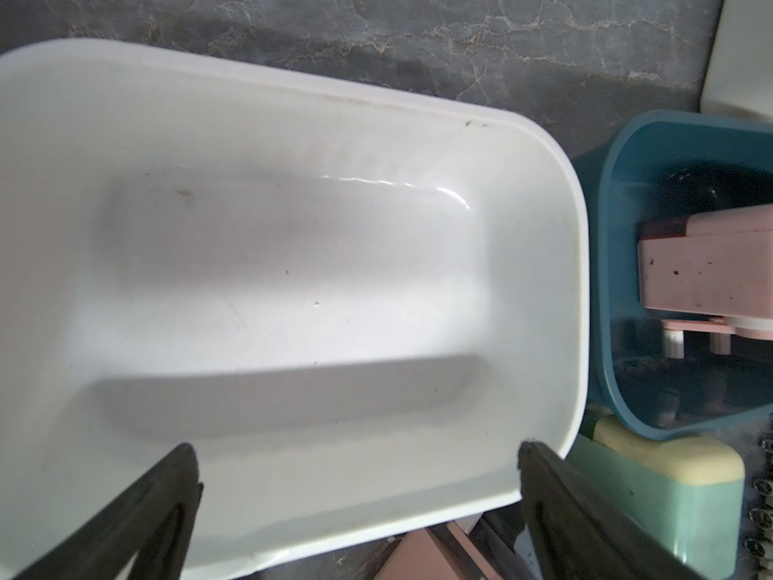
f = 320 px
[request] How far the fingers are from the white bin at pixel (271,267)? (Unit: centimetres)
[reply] 10.8 cm.
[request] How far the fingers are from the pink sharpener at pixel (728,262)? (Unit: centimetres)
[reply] 26.6 cm.
